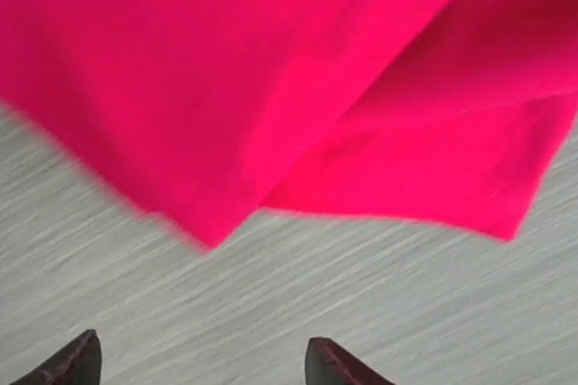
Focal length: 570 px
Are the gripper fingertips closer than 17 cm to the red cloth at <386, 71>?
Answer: yep
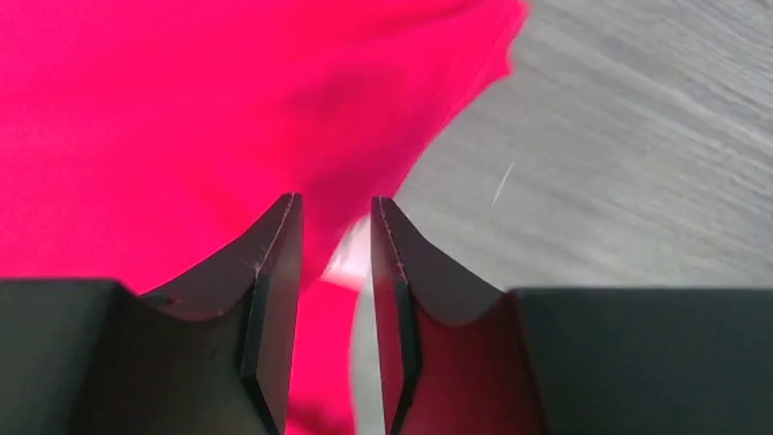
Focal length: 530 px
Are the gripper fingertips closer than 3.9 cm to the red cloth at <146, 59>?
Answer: nope
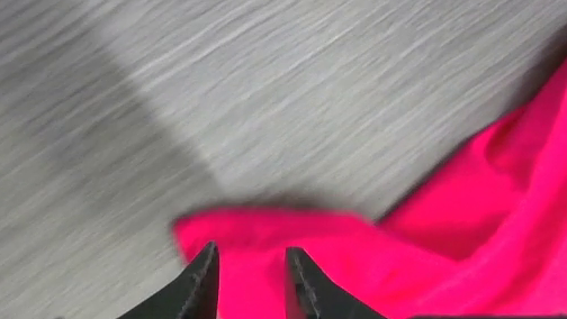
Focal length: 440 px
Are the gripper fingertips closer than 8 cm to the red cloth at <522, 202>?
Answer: nope
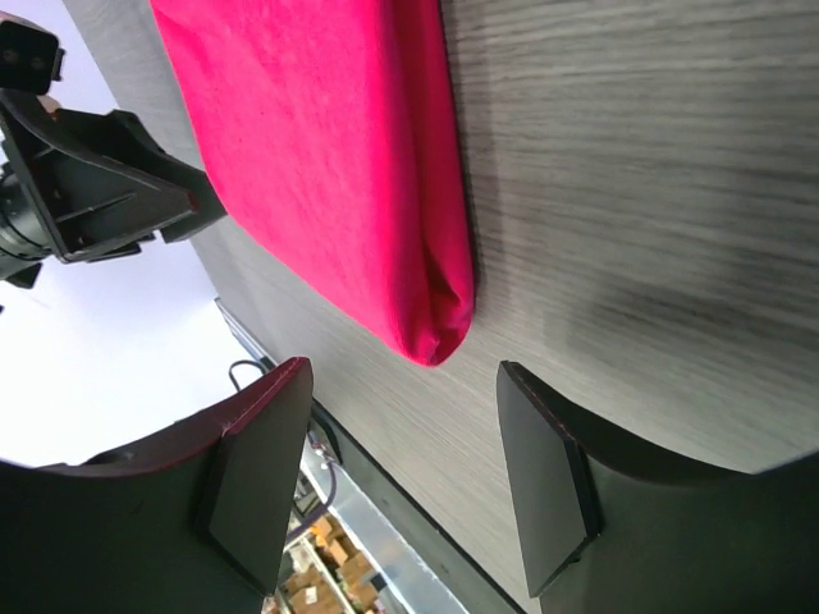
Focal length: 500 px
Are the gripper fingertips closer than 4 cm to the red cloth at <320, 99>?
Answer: nope
